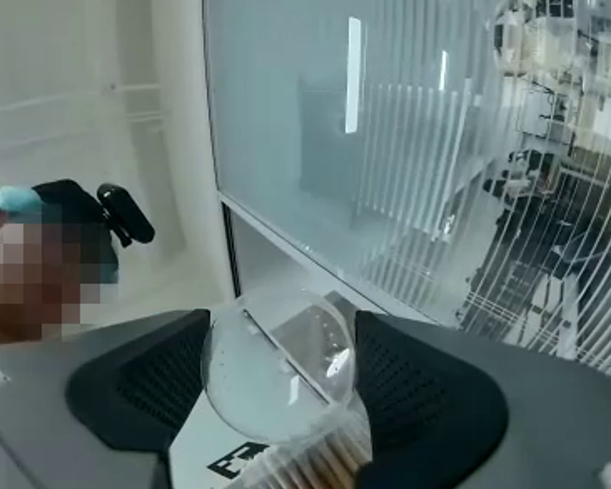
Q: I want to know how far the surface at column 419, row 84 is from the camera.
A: roughly 39.9 cm
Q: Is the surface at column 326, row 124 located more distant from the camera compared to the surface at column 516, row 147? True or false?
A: true
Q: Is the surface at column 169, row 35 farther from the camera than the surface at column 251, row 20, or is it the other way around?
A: the surface at column 169, row 35
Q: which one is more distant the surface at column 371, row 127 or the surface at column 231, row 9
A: the surface at column 231, row 9
